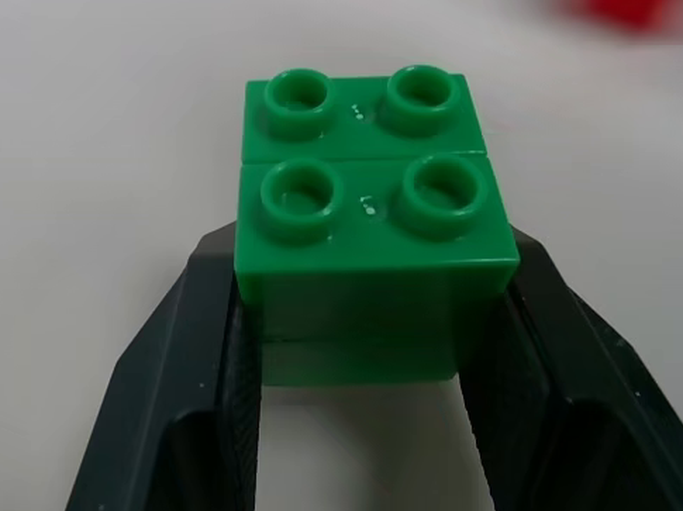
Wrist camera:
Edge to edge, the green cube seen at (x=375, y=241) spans 3.4 centimeters.
